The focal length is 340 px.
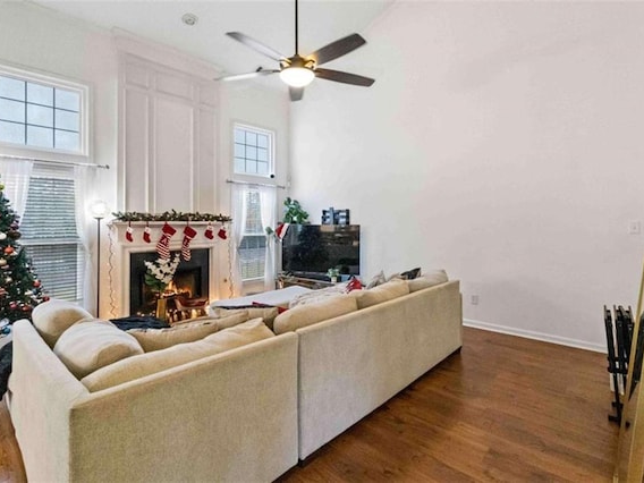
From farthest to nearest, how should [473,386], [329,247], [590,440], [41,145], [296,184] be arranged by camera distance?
1. [296,184]
2. [329,247]
3. [41,145]
4. [473,386]
5. [590,440]

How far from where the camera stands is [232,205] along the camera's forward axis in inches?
242

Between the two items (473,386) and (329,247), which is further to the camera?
(329,247)

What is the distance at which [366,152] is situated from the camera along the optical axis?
5659mm

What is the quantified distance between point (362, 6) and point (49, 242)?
5.44m

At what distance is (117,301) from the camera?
15.6 ft

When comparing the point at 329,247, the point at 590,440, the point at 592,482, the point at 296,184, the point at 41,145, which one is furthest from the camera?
the point at 296,184

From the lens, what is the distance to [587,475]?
71.0 inches

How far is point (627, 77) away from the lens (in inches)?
132

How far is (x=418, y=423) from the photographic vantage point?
91.1 inches

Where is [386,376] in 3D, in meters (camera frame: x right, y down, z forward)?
(0.48, 1.01, 2.51)

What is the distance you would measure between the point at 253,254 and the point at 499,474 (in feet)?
17.5

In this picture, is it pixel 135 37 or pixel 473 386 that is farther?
pixel 135 37

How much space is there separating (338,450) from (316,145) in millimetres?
5436

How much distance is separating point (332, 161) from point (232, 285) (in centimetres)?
286

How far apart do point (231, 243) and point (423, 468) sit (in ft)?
16.1

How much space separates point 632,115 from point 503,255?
192 centimetres

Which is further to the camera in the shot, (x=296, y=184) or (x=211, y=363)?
(x=296, y=184)

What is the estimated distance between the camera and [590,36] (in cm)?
354

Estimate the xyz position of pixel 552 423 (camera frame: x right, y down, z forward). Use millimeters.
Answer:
(1602, 1262, 2277)

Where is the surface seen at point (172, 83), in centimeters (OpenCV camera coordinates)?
(-229, -244, 533)

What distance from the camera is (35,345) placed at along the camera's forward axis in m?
1.63

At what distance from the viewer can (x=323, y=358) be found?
2011 millimetres
